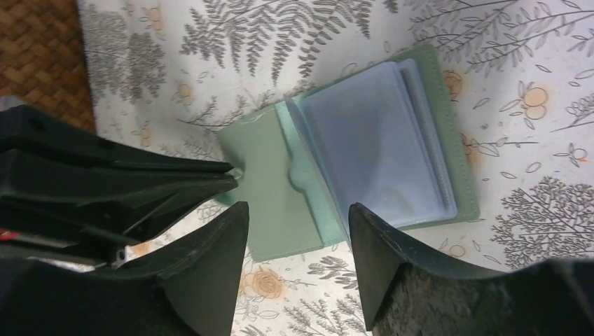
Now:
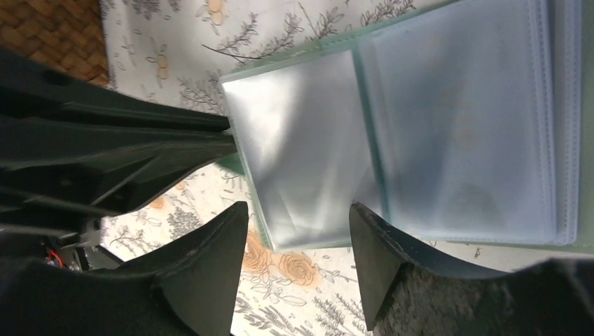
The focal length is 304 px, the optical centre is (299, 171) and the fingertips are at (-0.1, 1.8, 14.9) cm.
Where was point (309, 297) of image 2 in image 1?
[280, 308]
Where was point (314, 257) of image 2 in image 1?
[279, 272]
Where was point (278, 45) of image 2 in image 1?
[233, 115]
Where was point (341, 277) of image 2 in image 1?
[302, 284]
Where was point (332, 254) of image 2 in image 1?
[292, 265]
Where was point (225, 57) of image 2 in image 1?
[195, 126]
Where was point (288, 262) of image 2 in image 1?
[259, 280]
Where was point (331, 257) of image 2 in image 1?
[292, 269]
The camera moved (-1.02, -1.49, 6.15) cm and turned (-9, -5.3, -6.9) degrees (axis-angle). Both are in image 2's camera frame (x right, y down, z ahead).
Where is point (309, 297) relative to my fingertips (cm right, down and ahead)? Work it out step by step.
Match in image 1: (280, 308)
Lens distortion: small
Corrected for the turn = (280, 308) rotated by (9, 5.3, 6.9) degrees = (296, 252)
Parallax in y = 252 - 297 = -45 px
Pixels from centre = 252 - 171 = 81 px
Depth = (focal length · move down - pixels from centre · move ahead) / parallax = (304 · (-1.49) - 81 · 6.15) / (-45) = (-452.96 - 498.15) / (-45) = -951.11 / (-45) = 21.1 cm
Right of the camera = (x - centre x) · depth / focal length = (309 - 299) · 21.1 / 304 = 0.7 cm
Down from the camera = (y - centre y) · depth / focal length = (297 - 171) · 21.1 / 304 = 8.7 cm
From the fingertips = (right, down, depth) - fingertips = (0.7, 8.7, 21.1) - (-0.1, 1.8, 14.9) = (0.8, 6.9, 6.2) cm
Is that point where the fingertips would close? no
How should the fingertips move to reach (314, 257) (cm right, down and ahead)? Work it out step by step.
Match in image 1: (279, 272)
Lens distortion: small
Corrected for the turn = (279, 272) rotated by (9, 5.3, 6.9) degrees = (299, 220)
Parallax in y = 220 - 257 = -37 px
Pixels from centre = 220 - 171 = 49 px
Depth = (focal length · move down - pixels from centre · move ahead) / parallax = (304 · (-1.49) - 49 · 6.15) / (-37) = (-452.96 - 301.35) / (-37) = -754.31 / (-37) = 20.4 cm
Right of the camera = (x - centre x) · depth / focal length = (314 - 299) · 20.4 / 304 = 1.0 cm
Down from the camera = (y - centre y) · depth / focal length = (257 - 171) · 20.4 / 304 = 5.8 cm
From the fingertips = (right, down, depth) - fingertips = (1.0, 5.8, 20.4) - (-0.1, 1.8, 14.9) = (1.1, 4.0, 5.5) cm
Is that point where the fingertips would close? no
